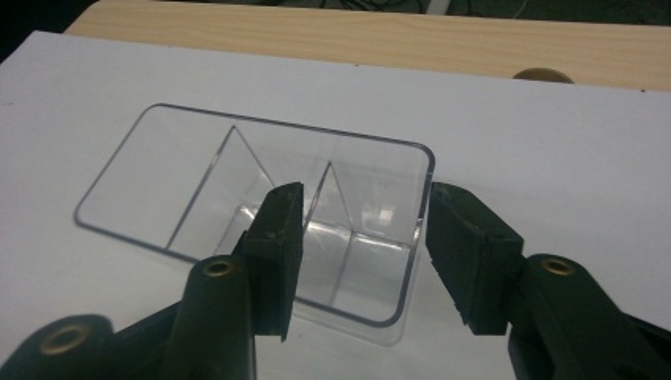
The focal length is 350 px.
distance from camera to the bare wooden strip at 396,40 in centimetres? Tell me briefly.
Roughly 33cm.
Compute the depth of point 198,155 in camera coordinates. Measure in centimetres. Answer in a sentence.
The depth is 27cm.
